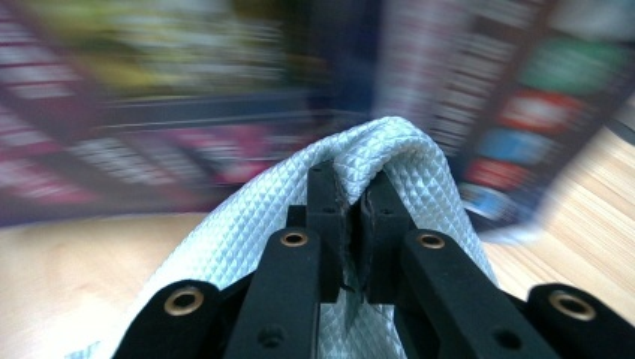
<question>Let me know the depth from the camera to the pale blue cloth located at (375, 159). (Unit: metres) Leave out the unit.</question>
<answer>0.091</answer>
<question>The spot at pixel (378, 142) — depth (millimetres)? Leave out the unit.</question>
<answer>92</answer>
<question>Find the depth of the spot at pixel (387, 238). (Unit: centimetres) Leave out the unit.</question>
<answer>7.7</answer>
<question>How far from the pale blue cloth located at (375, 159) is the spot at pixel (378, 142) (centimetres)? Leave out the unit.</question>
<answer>0.5</answer>
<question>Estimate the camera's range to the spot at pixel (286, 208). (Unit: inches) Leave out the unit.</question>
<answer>4.0</answer>
